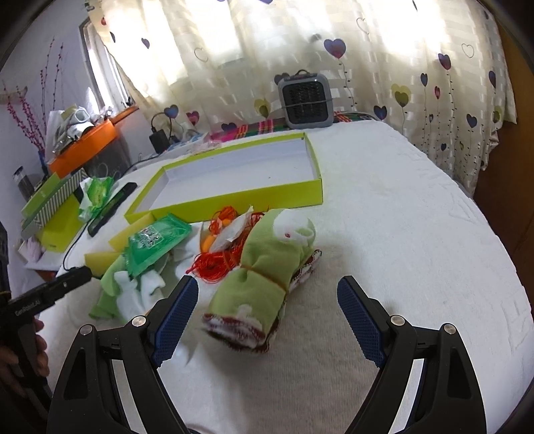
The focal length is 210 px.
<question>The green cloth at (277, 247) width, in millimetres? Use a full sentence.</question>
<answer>The width of the green cloth at (277, 247) is 39 mm.</answer>
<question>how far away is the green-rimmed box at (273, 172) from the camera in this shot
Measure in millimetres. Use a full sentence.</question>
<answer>The green-rimmed box at (273, 172) is at a depth of 294 mm.</answer>
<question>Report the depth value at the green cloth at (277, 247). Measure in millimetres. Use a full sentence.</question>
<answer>From where the picture was taken, the green cloth at (277, 247) is about 138 mm away.</answer>
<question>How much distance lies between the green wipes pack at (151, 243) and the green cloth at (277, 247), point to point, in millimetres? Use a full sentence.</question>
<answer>The direct distance between the green wipes pack at (151, 243) and the green cloth at (277, 247) works out to 127 mm.</answer>
